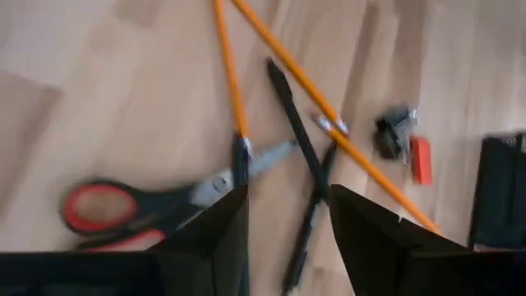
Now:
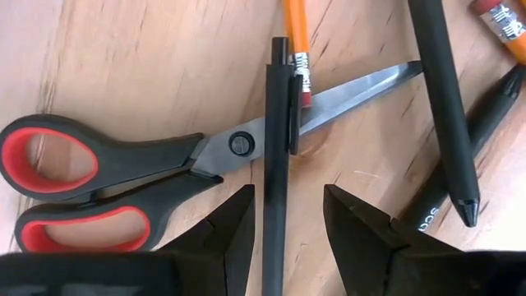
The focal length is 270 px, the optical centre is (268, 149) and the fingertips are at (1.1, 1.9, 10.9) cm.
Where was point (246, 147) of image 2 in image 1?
[221, 184]
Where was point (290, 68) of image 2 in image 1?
[242, 145]
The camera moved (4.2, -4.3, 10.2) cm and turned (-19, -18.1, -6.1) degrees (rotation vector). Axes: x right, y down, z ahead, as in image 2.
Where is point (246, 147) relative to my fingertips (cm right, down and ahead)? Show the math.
In image 1: (221, 184)
Lens distortion: small
Without the rotation = (221, 184) rotated by (19, 18.1, 6.1) degrees = (309, 92)
Shift in x = 309 - 246 = 63 px
Pixels from centre = 309 - 268 = 41 px
Depth = (focal length × move right - pixels from centre × move ahead) / shift = (270 × 4.2 - 41 × 10.2) / 63 = (1134 - 418.2) / 63 = 715.8 / 63 = 11.4 cm
Right of the camera = (x - centre x) × depth / focal length = (246 - 268) × 11.4 / 270 = -0.9 cm
Down from the camera = (y - centre y) × depth / focal length = (147 - 149) × 11.4 / 270 = -0.1 cm
Offset = (right, down, depth) - fingertips = (-0.9, -0.1, 11.4) - (1.1, 1.9, 10.9) = (-2.0, -2.0, 0.5) cm
Would closing now pinch that exact spot? maybe
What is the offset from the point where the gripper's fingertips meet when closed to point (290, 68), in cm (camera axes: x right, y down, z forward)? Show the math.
In image 1: (242, 145)
Lens distortion: small
Without the rotation = (242, 145) rotated by (19, 18.1, 6.1) degrees = (336, 52)
Shift in x = 336 - 290 = 46 px
Pixels from centre = 336 - 268 = 68 px
Depth = (focal length × move right - pixels from centre × move ahead) / shift = (270 × 4.2 - 68 × 10.2) / 46 = (1134 - 693.6) / 46 = 440.4 / 46 = 9.6 cm
Right of the camera = (x - centre x) × depth / focal length = (290 - 268) × 9.6 / 270 = 0.8 cm
Down from the camera = (y - centre y) × depth / focal length = (68 - 149) × 9.6 / 270 = -2.9 cm
Offset = (right, down, depth) - fingertips = (0.8, -2.9, 9.6) - (1.1, 1.9, 10.9) = (-0.3, -4.8, -1.3) cm
Would closing now pinch that exact spot? no
